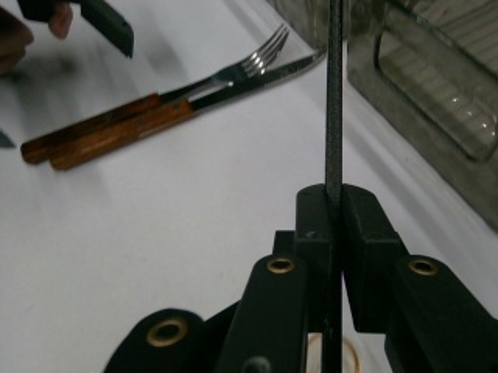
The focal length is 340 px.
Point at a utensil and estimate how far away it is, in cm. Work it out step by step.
Pixel: (254, 64)
Edges: (26, 161), (284, 43)
Size in the image = sqrt((284 - 26)^2 + (161 - 43)^2) = 284 px
Physical size ≈ 19.5 cm
Depth = focal length * physical size / size in the image = 340 * 19.5 / 284 = 23.3 cm
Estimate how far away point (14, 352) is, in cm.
17.3
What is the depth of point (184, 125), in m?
0.234
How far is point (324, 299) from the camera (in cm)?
7.6
